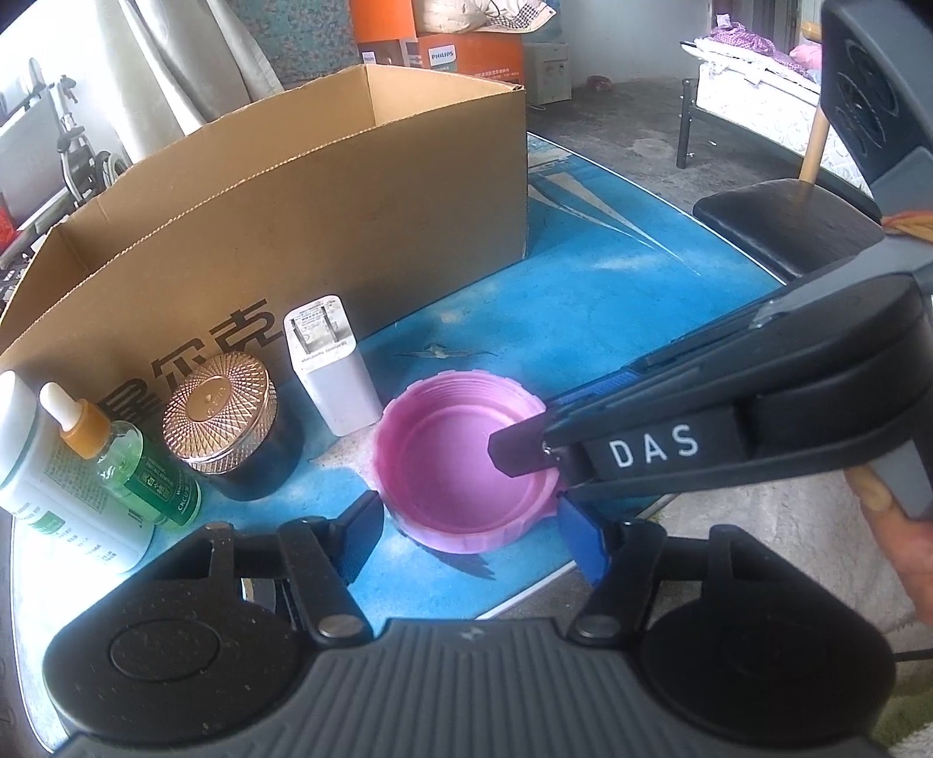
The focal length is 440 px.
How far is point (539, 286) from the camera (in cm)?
25.2
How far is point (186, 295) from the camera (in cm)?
15.5
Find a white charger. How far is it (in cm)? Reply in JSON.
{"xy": [329, 364], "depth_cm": 16.5}
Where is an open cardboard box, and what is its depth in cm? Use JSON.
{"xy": [326, 204], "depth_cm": 16.8}
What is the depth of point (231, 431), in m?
0.15
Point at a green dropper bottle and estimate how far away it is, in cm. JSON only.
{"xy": [125, 460], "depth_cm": 13.6}
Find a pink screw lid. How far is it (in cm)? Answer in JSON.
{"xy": [460, 460], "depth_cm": 16.5}
